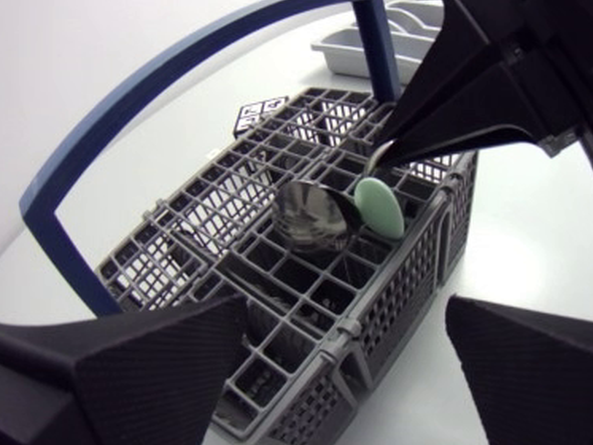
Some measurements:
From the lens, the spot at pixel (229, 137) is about 19.5 inches away.
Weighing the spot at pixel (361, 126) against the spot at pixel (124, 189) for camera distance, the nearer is the spot at pixel (361, 126).
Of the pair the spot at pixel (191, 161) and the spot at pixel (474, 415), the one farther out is the spot at pixel (191, 161).
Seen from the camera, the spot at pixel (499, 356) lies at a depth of 2.7 inches.
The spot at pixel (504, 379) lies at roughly 2.6 inches from the camera.
